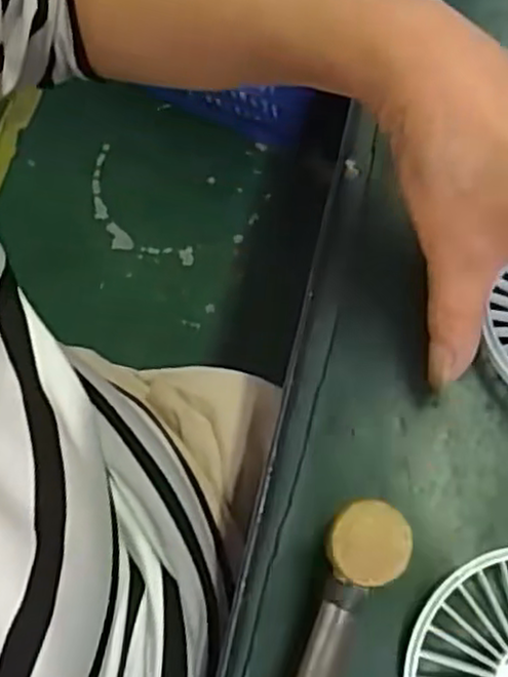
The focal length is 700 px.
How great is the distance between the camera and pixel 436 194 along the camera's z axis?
0.737ft

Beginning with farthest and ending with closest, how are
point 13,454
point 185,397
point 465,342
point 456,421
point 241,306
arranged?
1. point 241,306
2. point 185,397
3. point 456,421
4. point 465,342
5. point 13,454

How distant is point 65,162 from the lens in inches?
45.67

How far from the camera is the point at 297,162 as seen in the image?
1.133 meters

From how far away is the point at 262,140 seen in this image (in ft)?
3.767

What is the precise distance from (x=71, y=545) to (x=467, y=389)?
0.162m

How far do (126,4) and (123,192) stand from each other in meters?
0.878

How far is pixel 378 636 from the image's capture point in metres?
0.258

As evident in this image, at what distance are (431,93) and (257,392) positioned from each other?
30.4 centimetres

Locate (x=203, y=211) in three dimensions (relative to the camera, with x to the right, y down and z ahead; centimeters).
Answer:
(-7.8, -21.0, 113.3)

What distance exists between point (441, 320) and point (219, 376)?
10.70 inches

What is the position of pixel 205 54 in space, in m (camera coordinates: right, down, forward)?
(-0.020, -0.119, 0.283)

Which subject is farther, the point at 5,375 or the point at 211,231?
the point at 211,231

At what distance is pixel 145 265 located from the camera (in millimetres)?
1114

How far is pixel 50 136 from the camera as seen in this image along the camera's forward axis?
1172 mm

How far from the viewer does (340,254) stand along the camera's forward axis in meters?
0.309

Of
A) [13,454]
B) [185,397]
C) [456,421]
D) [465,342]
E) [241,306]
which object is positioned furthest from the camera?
[241,306]

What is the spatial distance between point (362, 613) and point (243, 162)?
970mm

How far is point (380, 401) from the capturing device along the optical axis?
0.955ft

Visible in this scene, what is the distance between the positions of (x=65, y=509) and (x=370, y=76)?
0.530 ft

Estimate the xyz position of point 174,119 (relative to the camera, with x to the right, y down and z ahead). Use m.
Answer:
(-0.131, -0.375, 1.172)

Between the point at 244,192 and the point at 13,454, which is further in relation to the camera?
the point at 244,192

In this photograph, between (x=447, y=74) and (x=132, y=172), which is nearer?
(x=447, y=74)
